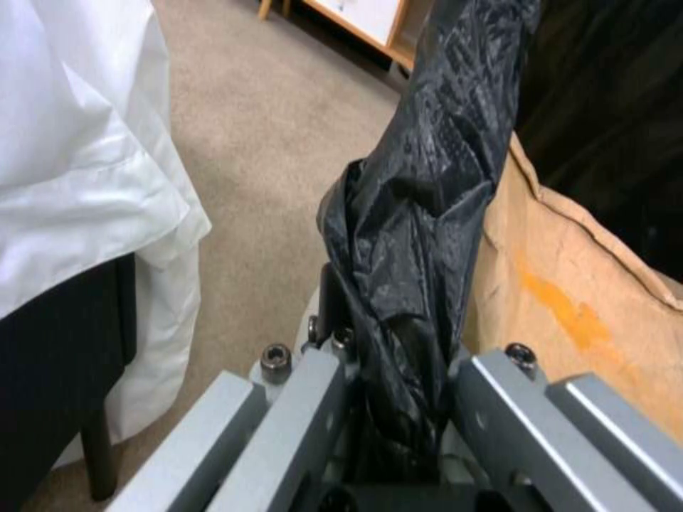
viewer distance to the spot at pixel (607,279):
14.6 cm
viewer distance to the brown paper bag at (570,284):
14.4 cm
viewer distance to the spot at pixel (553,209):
15.2 cm
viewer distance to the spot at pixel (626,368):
13.4 cm
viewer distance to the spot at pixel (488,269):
13.3 cm
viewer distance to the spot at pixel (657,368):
13.5 cm
